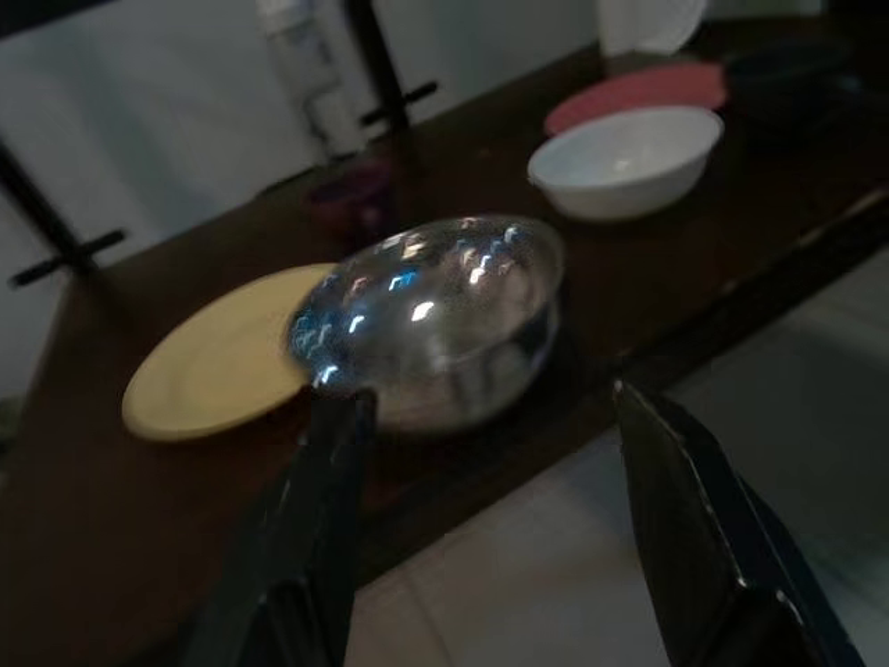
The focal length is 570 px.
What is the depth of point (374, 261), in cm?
41.5
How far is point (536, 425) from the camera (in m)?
0.34
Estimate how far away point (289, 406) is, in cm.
41.2
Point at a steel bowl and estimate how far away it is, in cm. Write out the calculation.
Position in the image: (438, 313)
Opposite edges: (288, 325), (559, 325)
Apparent span = 559 - 288 = 271 px
Actual span ~ 18.6 cm
Depth = focal length * actual span / apparent span = 570 * 18.6 / 271 = 39.1 cm
